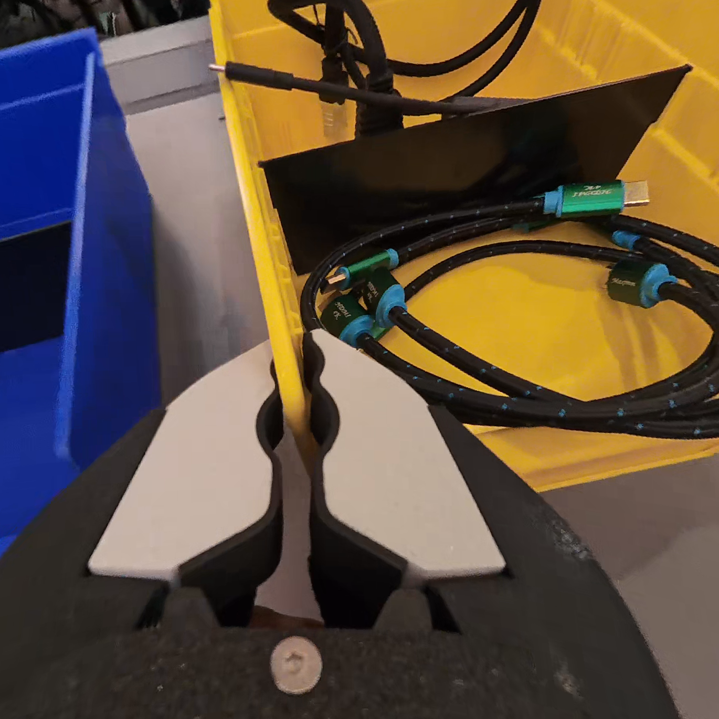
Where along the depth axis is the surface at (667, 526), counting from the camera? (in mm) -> The surface at (667, 526) sits about 192 mm away.
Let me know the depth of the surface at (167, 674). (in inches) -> The depth is 1.7 in.
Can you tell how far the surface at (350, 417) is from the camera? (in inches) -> I'd estimate 3.6 in.
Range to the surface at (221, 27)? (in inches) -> Depth: 8.1 in.
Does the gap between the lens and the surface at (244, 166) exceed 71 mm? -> yes
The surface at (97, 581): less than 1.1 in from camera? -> no
